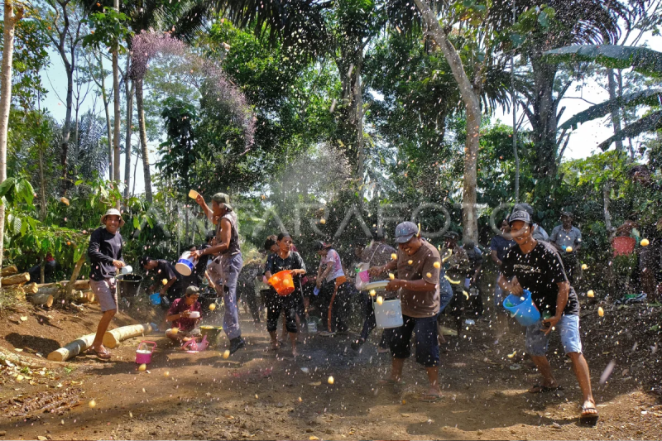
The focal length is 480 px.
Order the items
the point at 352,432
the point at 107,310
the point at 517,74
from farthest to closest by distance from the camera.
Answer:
the point at 517,74
the point at 107,310
the point at 352,432

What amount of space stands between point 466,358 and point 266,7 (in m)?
8.34

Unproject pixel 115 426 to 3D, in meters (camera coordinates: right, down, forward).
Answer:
(-1.64, 1.56, 3.66)

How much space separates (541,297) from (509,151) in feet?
28.5

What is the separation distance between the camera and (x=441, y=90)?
11.4 meters

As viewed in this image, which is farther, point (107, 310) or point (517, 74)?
point (517, 74)

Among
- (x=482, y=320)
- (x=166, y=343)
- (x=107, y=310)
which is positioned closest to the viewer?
(x=107, y=310)

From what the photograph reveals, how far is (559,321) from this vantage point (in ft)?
14.1

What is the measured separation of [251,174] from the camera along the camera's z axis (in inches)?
579

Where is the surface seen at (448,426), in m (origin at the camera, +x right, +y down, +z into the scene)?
(0.97, 1.69, 3.97)

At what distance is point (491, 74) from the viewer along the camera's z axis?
11367 millimetres

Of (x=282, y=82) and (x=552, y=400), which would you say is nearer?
(x=552, y=400)

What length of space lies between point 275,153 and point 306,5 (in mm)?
4816

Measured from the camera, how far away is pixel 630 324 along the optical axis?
6043 millimetres

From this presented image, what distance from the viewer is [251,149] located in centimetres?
1443

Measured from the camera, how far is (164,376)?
5.16 metres

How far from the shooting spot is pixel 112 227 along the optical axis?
6047 millimetres

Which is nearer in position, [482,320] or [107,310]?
[107,310]

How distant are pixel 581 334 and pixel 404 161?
7603mm

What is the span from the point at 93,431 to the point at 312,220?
8274mm

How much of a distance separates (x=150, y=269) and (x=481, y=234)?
6.90m

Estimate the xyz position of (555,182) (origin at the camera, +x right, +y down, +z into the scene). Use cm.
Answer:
(478, -81, 1028)

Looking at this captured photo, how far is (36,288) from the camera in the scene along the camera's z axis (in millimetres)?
6910
